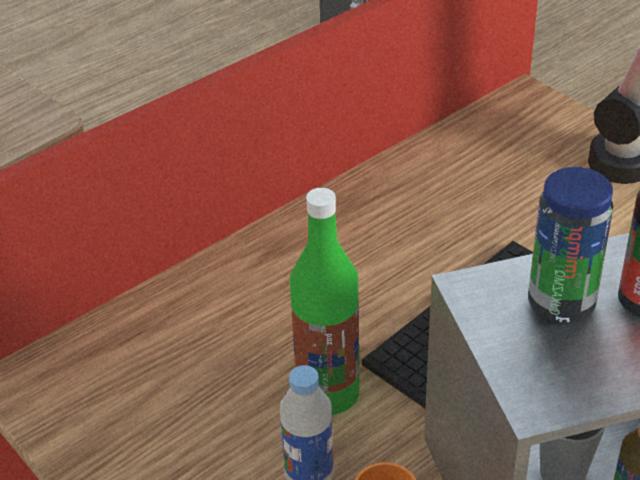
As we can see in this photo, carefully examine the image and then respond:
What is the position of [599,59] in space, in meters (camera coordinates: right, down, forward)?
(0.796, -0.514, 3.296)

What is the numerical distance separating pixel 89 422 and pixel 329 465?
11.83 inches

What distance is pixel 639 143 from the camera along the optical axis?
5.431ft

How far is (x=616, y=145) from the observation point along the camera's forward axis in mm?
1660

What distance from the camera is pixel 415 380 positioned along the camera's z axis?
1381 millimetres

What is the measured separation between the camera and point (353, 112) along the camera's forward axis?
1.663 metres

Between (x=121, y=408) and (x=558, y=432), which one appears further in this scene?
(x=121, y=408)

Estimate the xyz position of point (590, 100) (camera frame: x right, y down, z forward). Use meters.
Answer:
(0.735, -0.379, 3.144)

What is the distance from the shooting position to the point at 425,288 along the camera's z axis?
5.004 feet

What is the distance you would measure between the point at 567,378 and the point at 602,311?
98 mm

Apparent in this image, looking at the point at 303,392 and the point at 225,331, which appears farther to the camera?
the point at 225,331

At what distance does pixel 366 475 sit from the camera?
1208 mm

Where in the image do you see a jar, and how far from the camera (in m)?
(570, 243), 1.040 m

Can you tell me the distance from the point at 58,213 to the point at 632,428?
719 mm

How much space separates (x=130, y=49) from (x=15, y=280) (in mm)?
2110

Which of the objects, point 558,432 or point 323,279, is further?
point 323,279

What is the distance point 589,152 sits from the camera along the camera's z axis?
1.701 m

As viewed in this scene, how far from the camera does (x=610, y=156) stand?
1.671 metres
